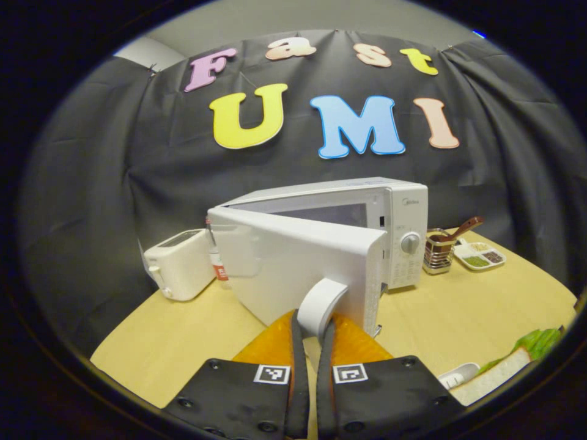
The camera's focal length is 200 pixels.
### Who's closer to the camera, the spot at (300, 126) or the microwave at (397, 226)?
The microwave at (397, 226).

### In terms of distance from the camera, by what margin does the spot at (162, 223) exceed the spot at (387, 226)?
41.9 centimeters.

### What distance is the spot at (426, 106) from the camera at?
60.5 centimeters.

